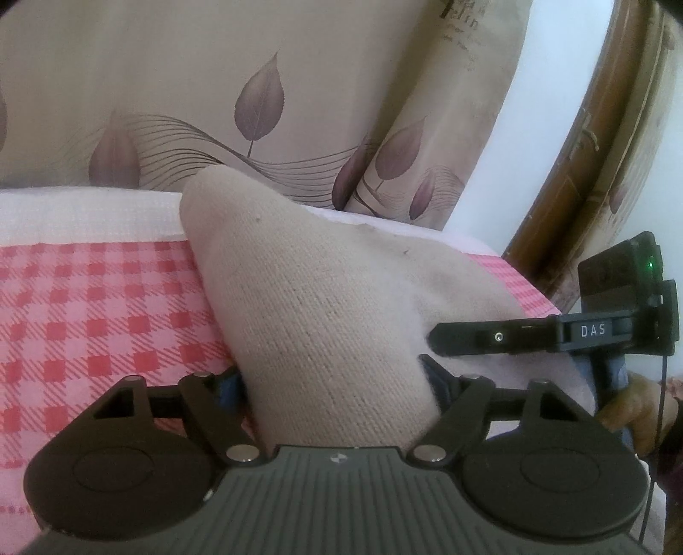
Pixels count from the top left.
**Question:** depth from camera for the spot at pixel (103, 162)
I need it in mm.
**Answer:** 222

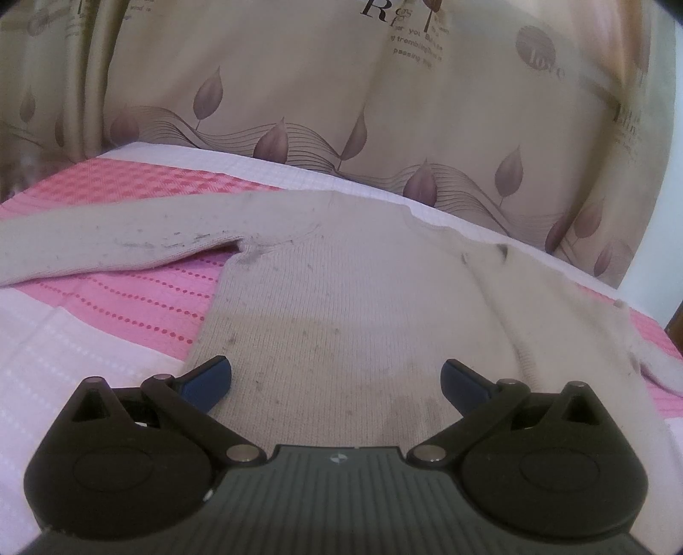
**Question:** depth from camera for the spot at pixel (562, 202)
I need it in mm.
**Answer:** 452

